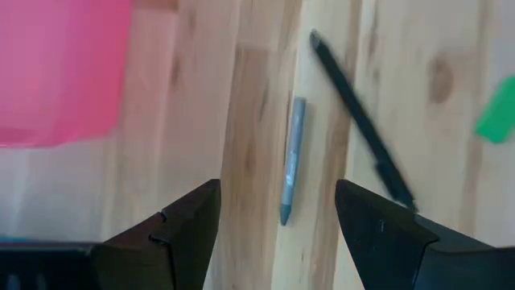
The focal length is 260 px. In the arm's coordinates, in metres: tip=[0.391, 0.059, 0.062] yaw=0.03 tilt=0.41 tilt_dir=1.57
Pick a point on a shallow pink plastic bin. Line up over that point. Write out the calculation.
Shallow pink plastic bin: at (60, 68)
Where the gripper would land: (272, 180)
Gap right in the image ≈ -0.151 m
Gap up in the image ≈ 0.080 m
Image right, in the arm's axes = (cos(yaw), sin(yaw)) = (cos(0.03), sin(0.03)) = (1.000, 0.030)
Image up, in the arm's axes = (-sin(yaw), cos(yaw)) = (-0.030, 1.000)
Move = gap right * image right + gap up * image up = -0.151 * (1.000, 0.030) + 0.080 * (-0.030, 1.000) = (-0.153, 0.075) m
New position = tip + move = (0.391, 0.059) + (-0.153, 0.075) = (0.238, 0.134) m
Distance to move = sqrt((-0.153)^2 + 0.075^2) = 0.170 m
Already lined up (within 0.02 m)? 0.170 >= 0.02, so no
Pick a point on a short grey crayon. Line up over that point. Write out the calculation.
Short grey crayon: at (293, 158)
Where the gripper would land: (272, 180)
Gap right in the image ≈ 0.014 m
Gap up in the image ≈ 0.016 m
Image right, in the arm's axes = (cos(yaw), sin(yaw)) = (cos(0.03), sin(0.03)) = (1.000, 0.030)
Image up, in the arm's axes = (-sin(yaw), cos(yaw)) = (-0.030, 1.000)
Move = gap right * image right + gap up * image up = 0.014 * (1.000, 0.030) + 0.016 * (-0.030, 1.000) = (0.014, 0.016) m
New position = tip + move = (0.391, 0.059) + (0.014, 0.016) = (0.405, 0.075) m
Distance to move = sqrt(0.014^2 + 0.016^2) = 0.021 m
Already lined up (within 0.02 m)? 0.021 >= 0.02, so no
